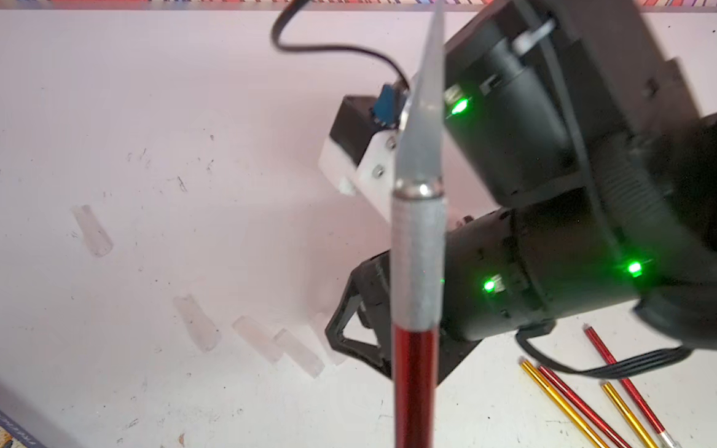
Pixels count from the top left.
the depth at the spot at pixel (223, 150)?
16.0 inches

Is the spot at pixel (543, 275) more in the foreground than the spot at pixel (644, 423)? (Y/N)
Y

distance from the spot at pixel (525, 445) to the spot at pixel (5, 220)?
17.2 inches

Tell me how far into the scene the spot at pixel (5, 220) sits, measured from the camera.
14.1 inches

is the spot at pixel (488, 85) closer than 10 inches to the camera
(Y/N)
Y

